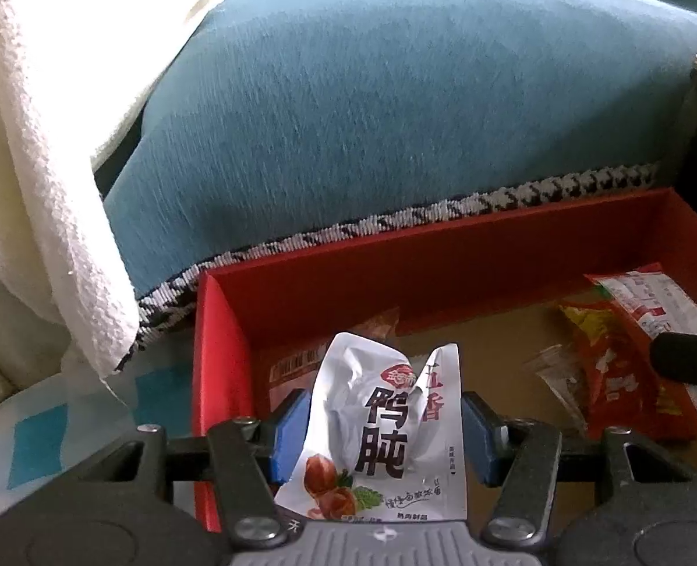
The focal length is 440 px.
further back: the red box at (496, 243) or the white snack pack at (380, 418): the red box
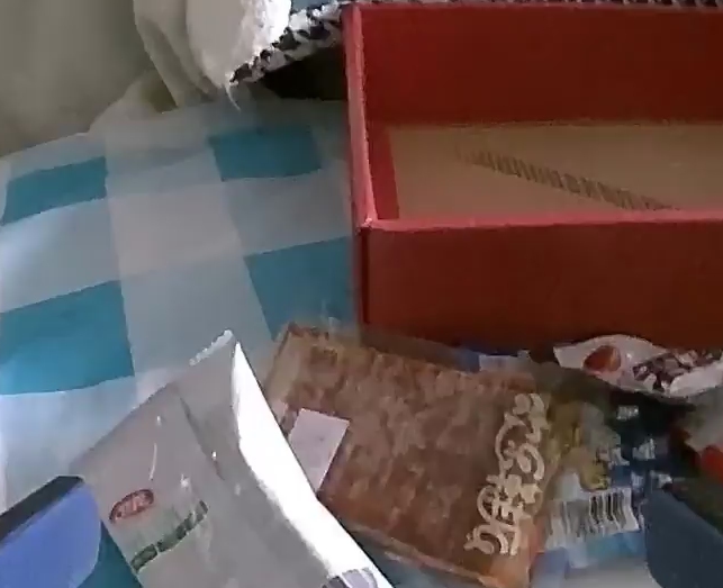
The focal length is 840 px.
further back: the point at (173, 523) or the point at (423, 17): the point at (423, 17)
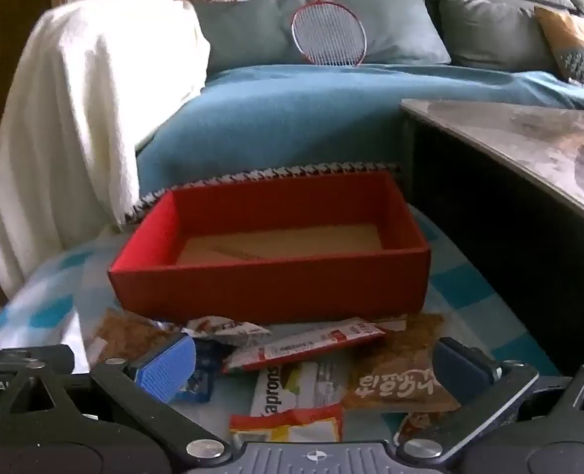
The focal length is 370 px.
further back: the snack packets at (318, 364) or the point at (369, 314): the point at (369, 314)
